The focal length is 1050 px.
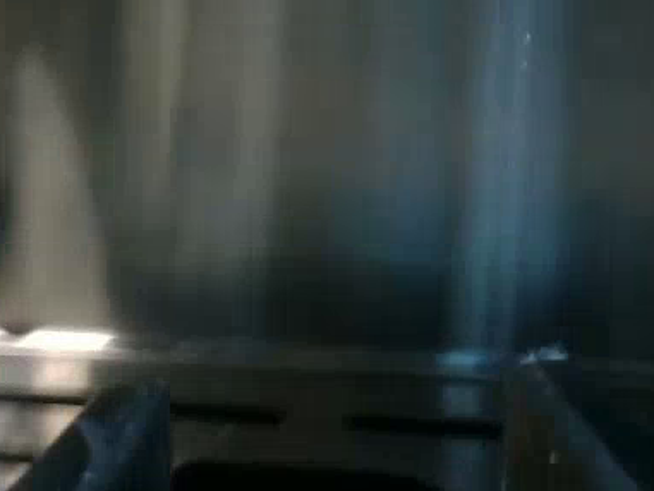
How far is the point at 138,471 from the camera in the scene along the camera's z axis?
10.3cm

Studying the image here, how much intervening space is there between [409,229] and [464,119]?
0.027 meters

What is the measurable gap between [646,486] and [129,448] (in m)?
0.047

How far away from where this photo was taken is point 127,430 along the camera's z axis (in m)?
0.103

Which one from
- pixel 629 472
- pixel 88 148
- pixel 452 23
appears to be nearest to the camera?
pixel 629 472

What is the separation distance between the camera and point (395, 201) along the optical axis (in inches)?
8.40

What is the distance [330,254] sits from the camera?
0.222 meters

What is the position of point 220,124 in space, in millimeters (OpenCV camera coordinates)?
(-21, -24, 207)

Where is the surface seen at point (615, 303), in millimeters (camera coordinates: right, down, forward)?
(61, 12, 223)

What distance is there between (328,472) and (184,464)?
0.094 feet

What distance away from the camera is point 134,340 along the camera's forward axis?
9.33 inches

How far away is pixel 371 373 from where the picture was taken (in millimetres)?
231

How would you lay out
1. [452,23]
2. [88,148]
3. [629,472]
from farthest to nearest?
1. [88,148]
2. [452,23]
3. [629,472]

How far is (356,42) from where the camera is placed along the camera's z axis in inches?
7.70

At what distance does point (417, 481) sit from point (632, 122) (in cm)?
8.1

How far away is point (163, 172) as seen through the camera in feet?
0.704

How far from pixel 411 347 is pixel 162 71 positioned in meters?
0.082

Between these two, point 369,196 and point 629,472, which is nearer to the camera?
point 629,472

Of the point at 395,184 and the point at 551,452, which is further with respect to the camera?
the point at 395,184

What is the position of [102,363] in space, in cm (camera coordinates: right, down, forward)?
(-5.0, 2.6, 23.4)

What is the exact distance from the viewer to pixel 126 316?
23.5 centimetres

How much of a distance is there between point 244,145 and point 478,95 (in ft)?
0.155
